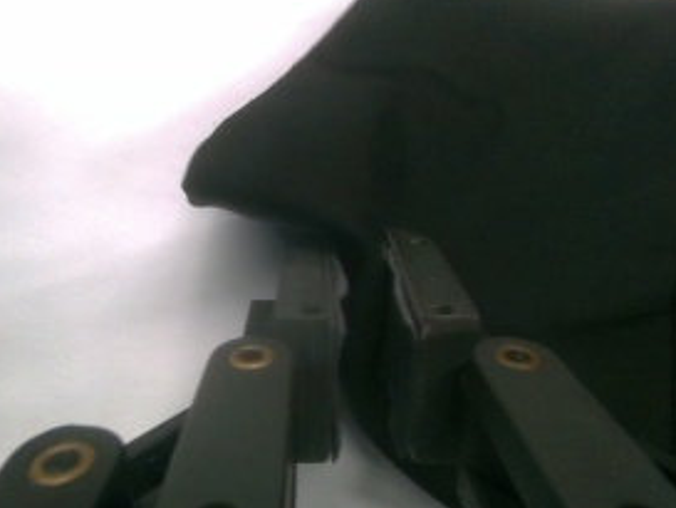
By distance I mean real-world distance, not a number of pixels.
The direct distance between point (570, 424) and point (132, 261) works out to 3.5 inches.
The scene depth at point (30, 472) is 2.1 inches.
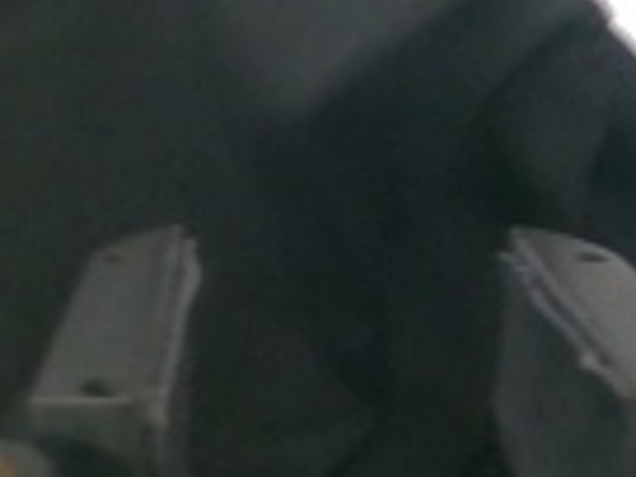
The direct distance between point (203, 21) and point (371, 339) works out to 2.5 inches.
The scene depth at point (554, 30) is 5.1 inches.
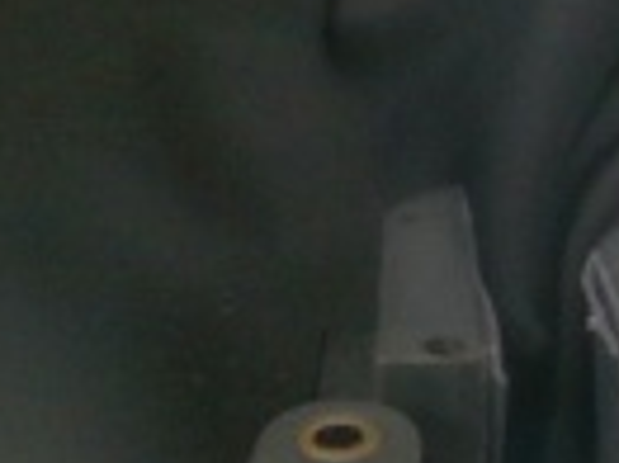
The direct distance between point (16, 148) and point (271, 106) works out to 1.9 inches.
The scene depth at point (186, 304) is 6.7 inches.
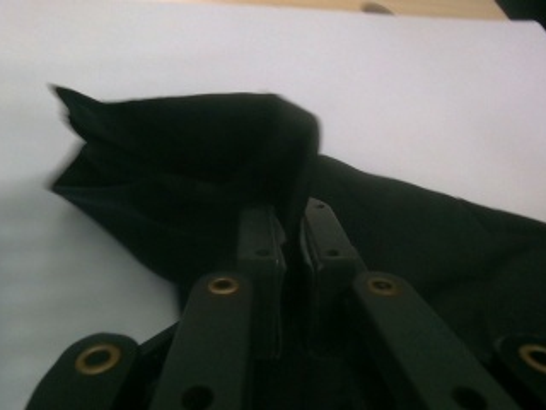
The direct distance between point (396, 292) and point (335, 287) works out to 0.5 inches.
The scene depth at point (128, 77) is 8.5 inches.
